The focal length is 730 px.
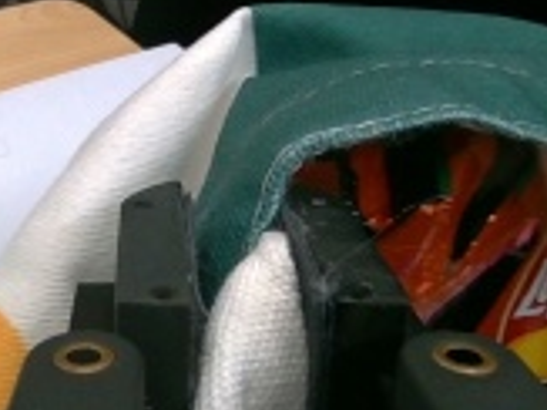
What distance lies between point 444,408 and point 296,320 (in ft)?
0.08

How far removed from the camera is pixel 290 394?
89 mm

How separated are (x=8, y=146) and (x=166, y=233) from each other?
0.29m

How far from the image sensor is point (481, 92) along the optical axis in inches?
4.60

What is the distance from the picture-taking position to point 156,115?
13.7 centimetres

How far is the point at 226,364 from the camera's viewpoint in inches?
3.37

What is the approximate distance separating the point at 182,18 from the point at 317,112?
4.348ft

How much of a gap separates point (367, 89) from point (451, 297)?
0.04 metres

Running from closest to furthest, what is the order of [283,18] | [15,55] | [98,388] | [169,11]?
[98,388], [283,18], [15,55], [169,11]

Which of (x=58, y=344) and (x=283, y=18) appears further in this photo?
(x=283, y=18)

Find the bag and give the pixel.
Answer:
(451, 68)

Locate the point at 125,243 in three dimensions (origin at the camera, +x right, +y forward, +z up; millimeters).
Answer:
(-19, 91, -5)

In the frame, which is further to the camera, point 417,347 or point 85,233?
point 85,233

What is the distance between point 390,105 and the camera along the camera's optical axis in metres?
0.11

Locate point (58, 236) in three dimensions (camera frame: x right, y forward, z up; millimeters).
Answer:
(-38, 124, -6)

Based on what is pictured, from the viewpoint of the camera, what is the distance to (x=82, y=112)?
0.40 metres

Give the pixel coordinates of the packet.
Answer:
(468, 250)

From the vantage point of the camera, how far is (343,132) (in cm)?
10.5

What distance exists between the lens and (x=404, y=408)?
7.6cm
